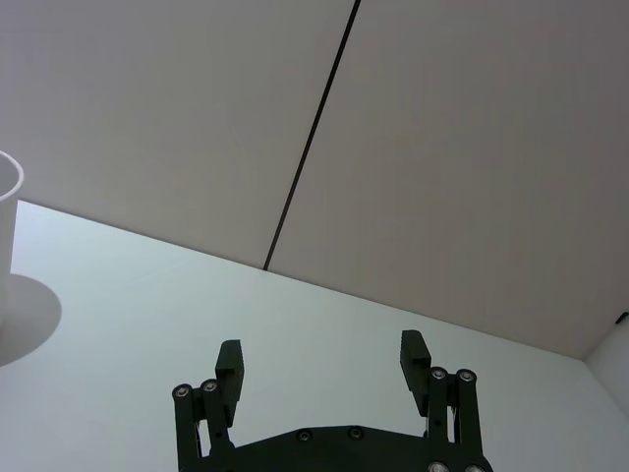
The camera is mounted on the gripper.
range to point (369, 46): 11.5 inches
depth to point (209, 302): 13.3 inches
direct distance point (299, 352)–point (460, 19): 11.2 inches
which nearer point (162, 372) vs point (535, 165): Point (162, 372)
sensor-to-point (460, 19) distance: 11.0 inches
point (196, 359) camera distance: 11.1 inches
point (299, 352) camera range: 12.7 inches
